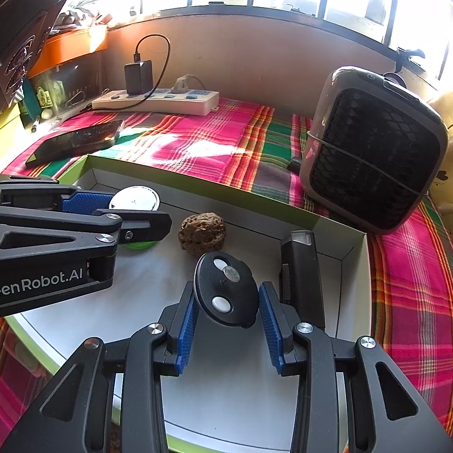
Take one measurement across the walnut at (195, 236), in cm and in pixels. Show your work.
Physical size ≈ 3.0 cm
Opposite edges: (179, 241), (225, 227)
Size in the image = √((225 - 179)² + (241 - 227)²) = 48 px
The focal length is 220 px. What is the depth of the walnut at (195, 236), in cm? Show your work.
Depth = focal length × physical size / size in the image = 220 × 3.0 / 48 = 13.8 cm
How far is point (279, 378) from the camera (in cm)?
9.9
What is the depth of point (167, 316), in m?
0.09
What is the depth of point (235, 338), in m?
0.11
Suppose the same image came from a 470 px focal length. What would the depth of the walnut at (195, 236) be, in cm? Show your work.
Depth = focal length × physical size / size in the image = 470 × 3.0 / 48 = 29.4 cm
